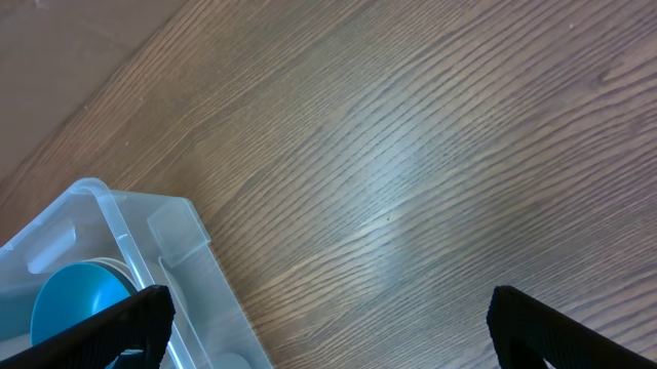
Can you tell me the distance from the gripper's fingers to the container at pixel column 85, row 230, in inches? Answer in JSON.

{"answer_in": 15.3}

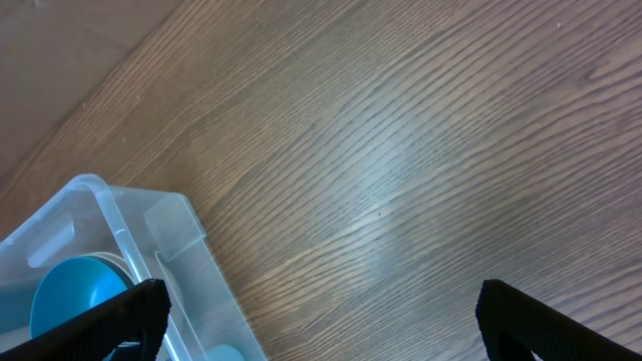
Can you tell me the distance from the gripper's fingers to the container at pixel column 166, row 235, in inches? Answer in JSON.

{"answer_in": 16.0}

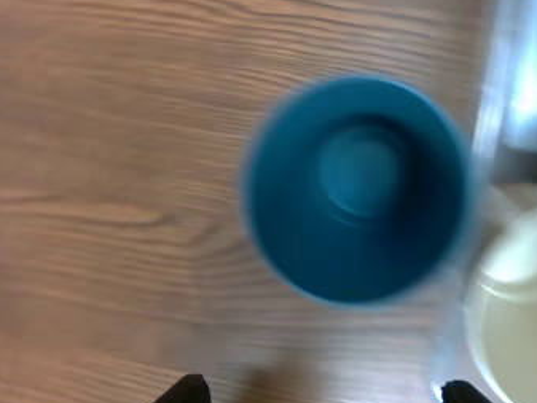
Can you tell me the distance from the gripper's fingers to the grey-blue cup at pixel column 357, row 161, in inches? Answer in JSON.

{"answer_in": 10.7}

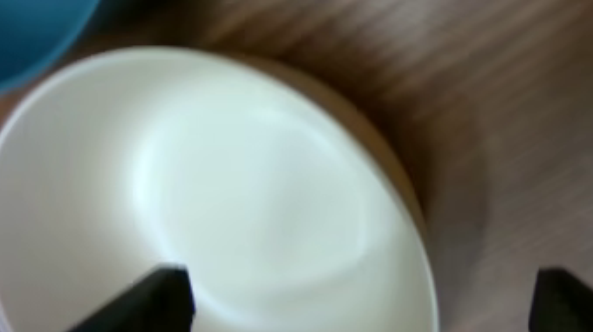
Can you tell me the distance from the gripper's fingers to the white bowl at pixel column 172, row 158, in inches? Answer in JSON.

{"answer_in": 6.7}

